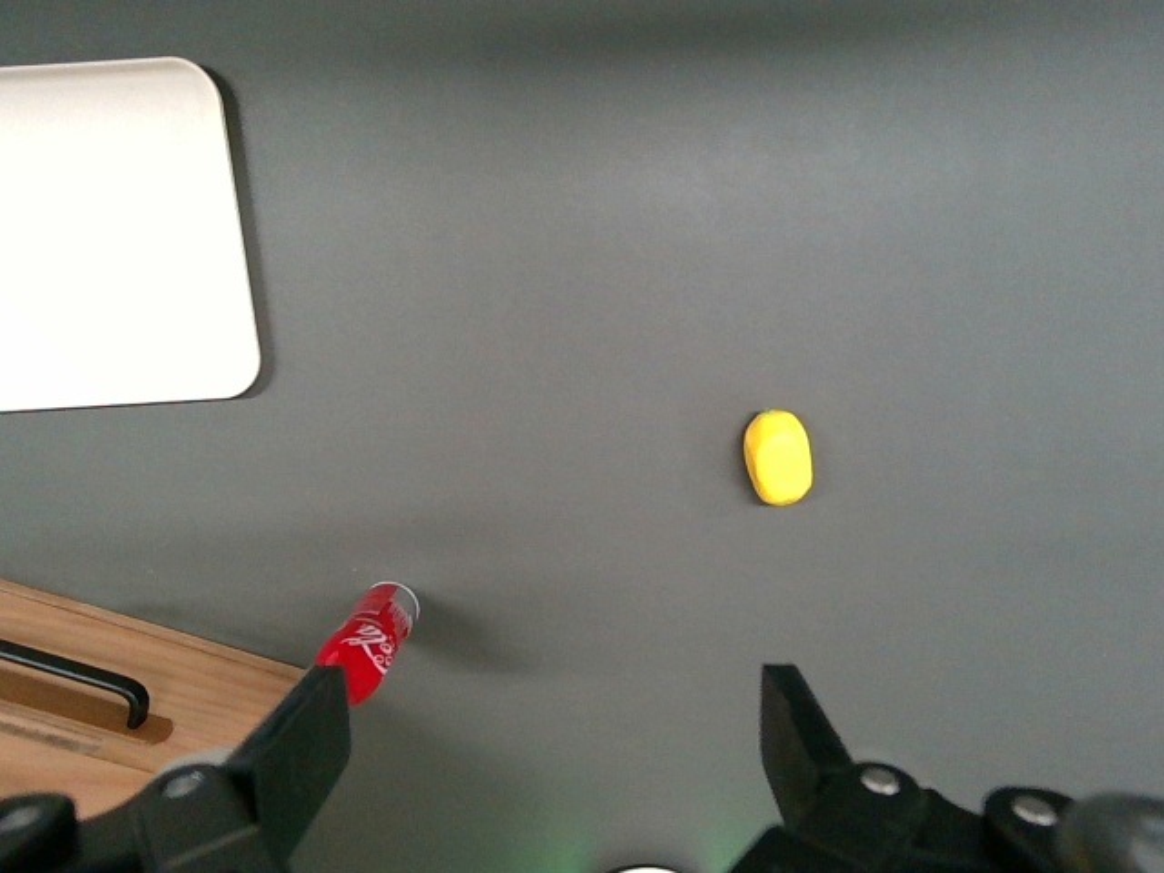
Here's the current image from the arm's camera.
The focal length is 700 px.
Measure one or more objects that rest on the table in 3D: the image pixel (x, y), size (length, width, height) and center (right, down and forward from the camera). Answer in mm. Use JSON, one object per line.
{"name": "yellow oval object", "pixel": [777, 455], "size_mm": [75, 51, 41], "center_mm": [163, 15, 591]}

